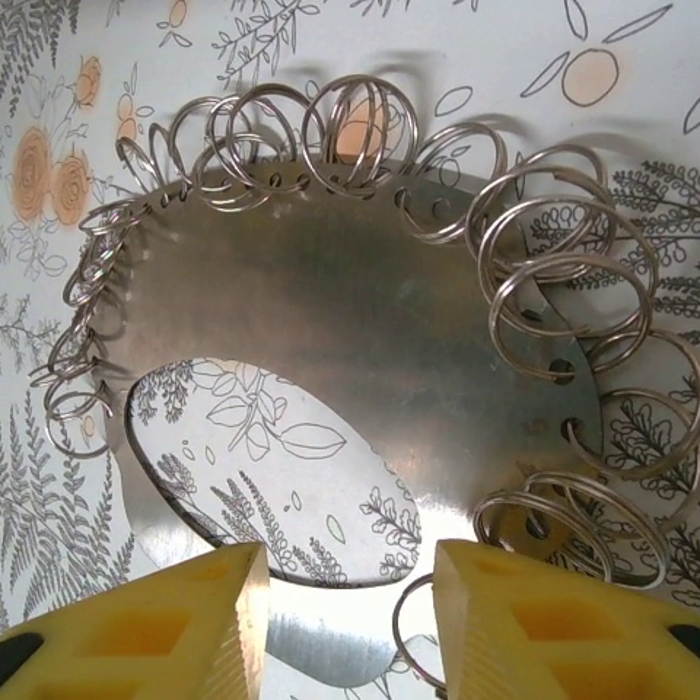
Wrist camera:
Query: In this image, is the grey holed plate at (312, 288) less than 40 millimeters from the tips of the fingers? (yes/no)
Result: no
